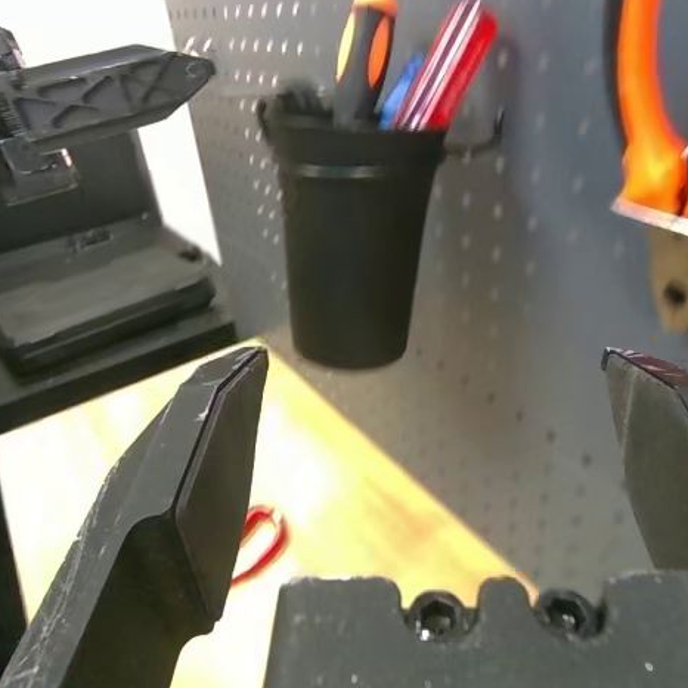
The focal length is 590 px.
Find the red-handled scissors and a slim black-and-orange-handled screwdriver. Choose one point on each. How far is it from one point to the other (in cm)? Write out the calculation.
Red-handled scissors: pixel (260, 513), depth: about 47.6 cm
Slim black-and-orange-handled screwdriver: pixel (362, 53), depth: about 28.4 cm
Difference in the image plane: about 29.7 cm
Depth difference = 47.6 - 28.4 = 19.2 cm
Straight-line distance = sqrt(difference in the image plane^2 + depth difference^2) = sqrt(29.7^2 + 19.2^2) = 35.4 cm
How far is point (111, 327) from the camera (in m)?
0.94
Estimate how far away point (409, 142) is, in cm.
24.5
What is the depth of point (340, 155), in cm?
24.3
